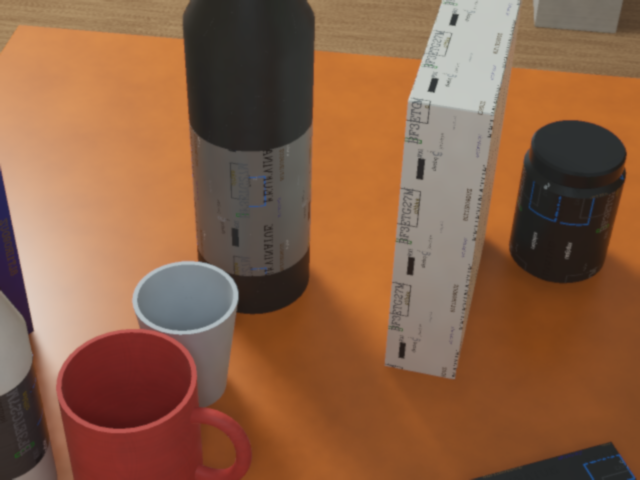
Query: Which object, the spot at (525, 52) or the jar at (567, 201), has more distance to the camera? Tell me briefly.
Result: The spot at (525, 52) is further away.
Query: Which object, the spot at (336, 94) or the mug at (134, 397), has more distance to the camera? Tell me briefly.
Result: The spot at (336, 94) is further away.
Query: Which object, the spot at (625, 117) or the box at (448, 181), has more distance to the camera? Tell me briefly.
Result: The spot at (625, 117) is further away.
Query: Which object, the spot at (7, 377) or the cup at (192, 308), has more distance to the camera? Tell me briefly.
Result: The cup at (192, 308) is further away.
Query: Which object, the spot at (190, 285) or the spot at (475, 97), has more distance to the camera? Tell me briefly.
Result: The spot at (190, 285) is further away.
